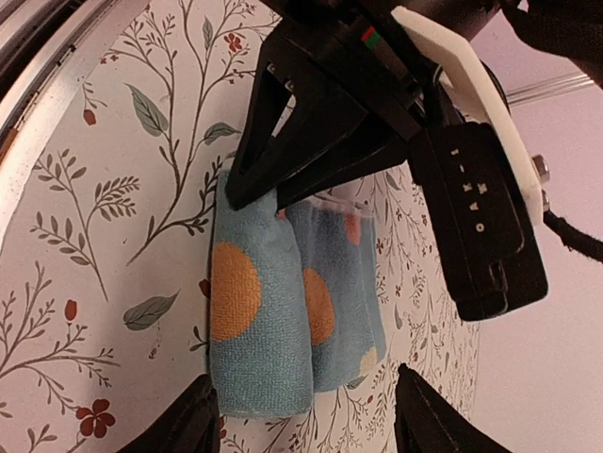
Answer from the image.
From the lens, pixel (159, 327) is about 0.135 metres away.
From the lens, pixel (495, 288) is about 0.060 metres away.
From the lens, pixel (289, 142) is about 0.115 metres away.
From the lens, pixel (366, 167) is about 0.132 metres away.
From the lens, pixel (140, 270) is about 0.134 metres away.
